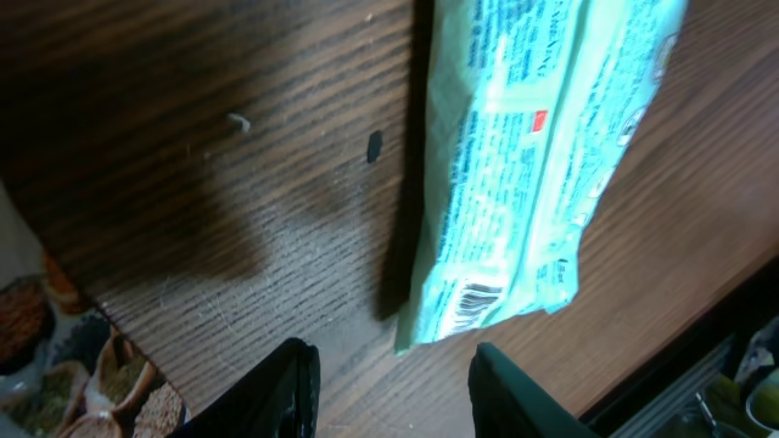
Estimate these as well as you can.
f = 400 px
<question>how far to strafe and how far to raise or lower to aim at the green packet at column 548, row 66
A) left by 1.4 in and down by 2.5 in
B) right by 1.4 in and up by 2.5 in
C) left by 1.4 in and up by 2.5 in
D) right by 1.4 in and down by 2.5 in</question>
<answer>B</answer>
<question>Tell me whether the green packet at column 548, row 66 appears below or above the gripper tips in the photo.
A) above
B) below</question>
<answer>A</answer>
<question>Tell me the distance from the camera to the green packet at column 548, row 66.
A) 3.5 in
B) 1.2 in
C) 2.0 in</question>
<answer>A</answer>
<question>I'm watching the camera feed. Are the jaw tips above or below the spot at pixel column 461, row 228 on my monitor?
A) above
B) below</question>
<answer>B</answer>
